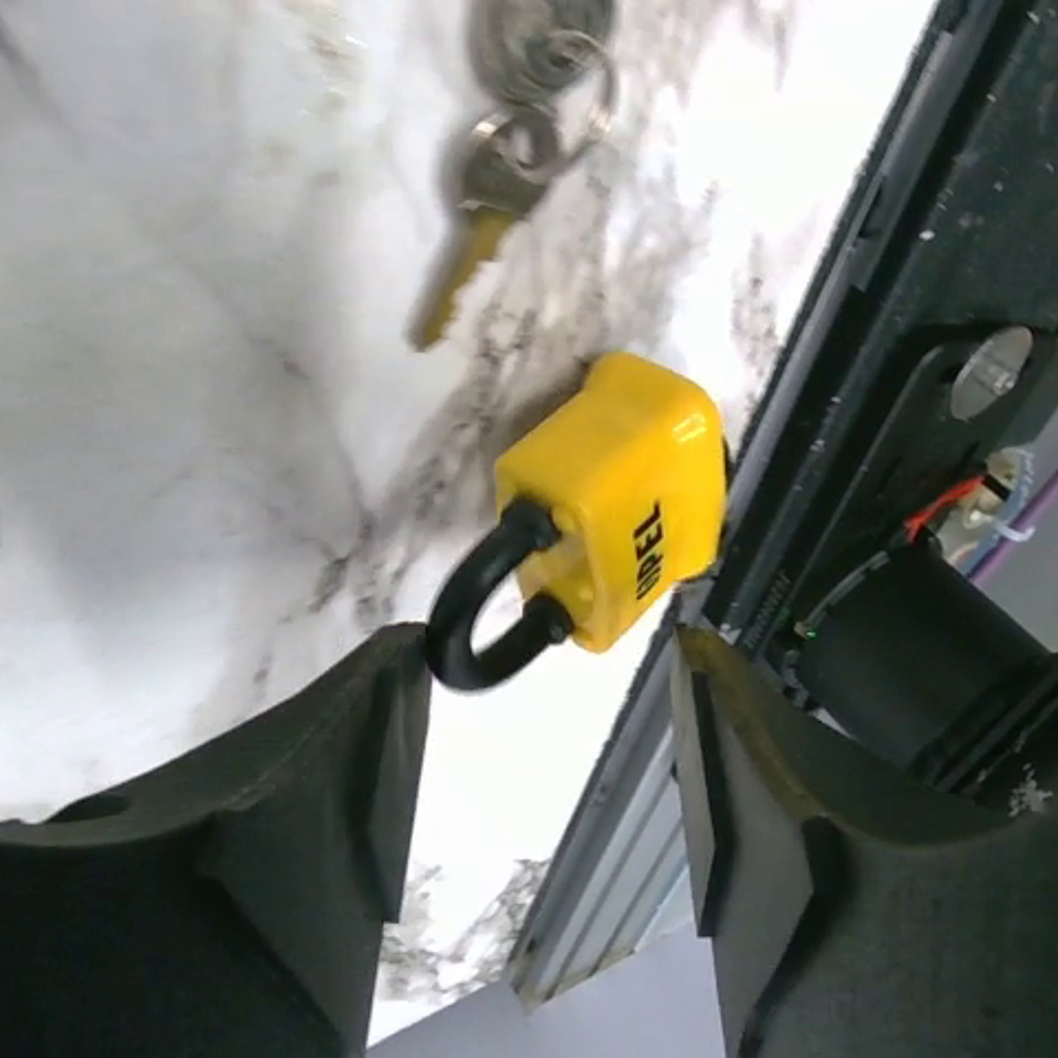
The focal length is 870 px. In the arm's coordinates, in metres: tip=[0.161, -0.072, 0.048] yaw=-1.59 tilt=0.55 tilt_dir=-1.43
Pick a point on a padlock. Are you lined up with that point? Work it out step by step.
Padlock: at (611, 494)
Where the gripper would land: (455, 515)
Offset right in the picture ≈ 0.017 m
Offset up in the picture ≈ 0.023 m
Picture right, in the arm's axes = (cos(yaw), sin(yaw)) = (cos(-1.59), sin(-1.59)) = (-0.019, -1.000)
Picture up, in the arm's axes = (-sin(yaw), cos(yaw)) = (1.000, -0.019)
Move = offset right × picture right + offset up × picture up = 0.017 × (-0.019, -1.000) + 0.023 × (1.000, -0.019) = (0.023, -0.017) m
Goal = tip + move = (0.161, -0.072) + (0.023, -0.017) = (0.184, -0.089) m
Length of the move = √(0.023² + (-0.017)²) = 0.029 m
Lined up (within 0.02 m)? 0.029 ≥ 0.02, so no
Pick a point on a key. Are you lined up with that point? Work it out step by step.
Key: at (503, 186)
Where the gripper would land: (455, 515)
Offset right in the picture ≈ 0.015 m
Offset up in the picture ≈ 0.064 m
Picture right, in the arm's axes = (cos(yaw), sin(yaw)) = (cos(-1.59), sin(-1.59)) = (-0.019, -1.000)
Picture up, in the arm's axes = (-sin(yaw), cos(yaw)) = (1.000, -0.019)
Move = offset right × picture right + offset up × picture up = 0.015 × (-0.019, -1.000) + 0.064 × (1.000, -0.019) = (0.064, -0.016) m
Goal = tip + move = (0.161, -0.072) + (0.064, -0.016) = (0.225, -0.088) m
Length of the move = √(0.064² + (-0.016)²) = 0.066 m
Lined up (within 0.02 m)? 0.066 ≥ 0.02, so no
